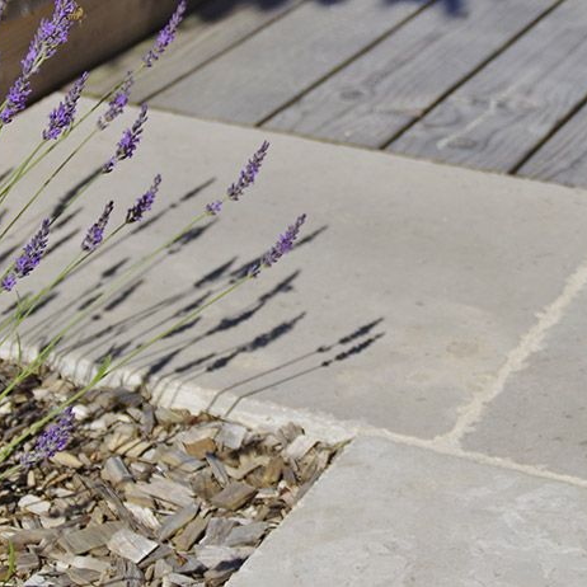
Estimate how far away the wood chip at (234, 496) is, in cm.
260.5
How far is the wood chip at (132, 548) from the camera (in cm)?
249.2
